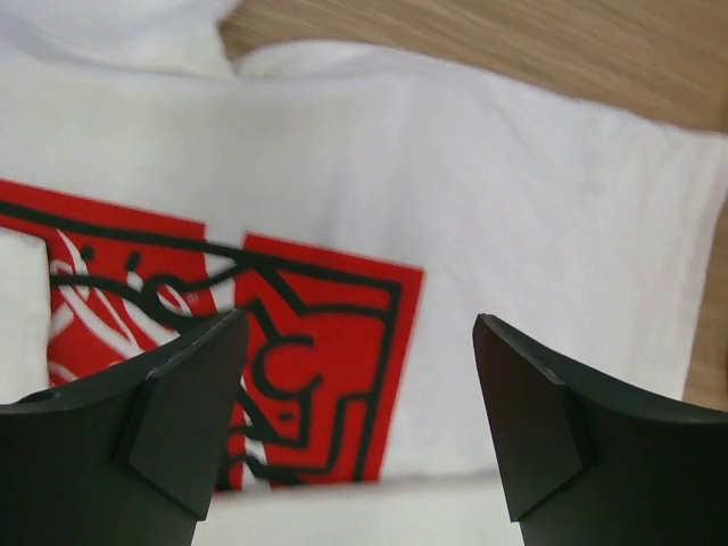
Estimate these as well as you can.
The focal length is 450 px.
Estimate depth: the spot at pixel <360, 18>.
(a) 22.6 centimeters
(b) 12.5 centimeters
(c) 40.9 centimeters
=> a
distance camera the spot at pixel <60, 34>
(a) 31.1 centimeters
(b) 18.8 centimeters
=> b
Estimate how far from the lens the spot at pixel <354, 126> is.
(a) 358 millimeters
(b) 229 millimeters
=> b
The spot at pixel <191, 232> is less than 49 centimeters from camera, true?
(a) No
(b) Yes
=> b
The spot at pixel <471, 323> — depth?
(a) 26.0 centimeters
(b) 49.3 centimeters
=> a
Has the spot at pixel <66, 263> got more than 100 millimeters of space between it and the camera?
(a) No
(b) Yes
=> b
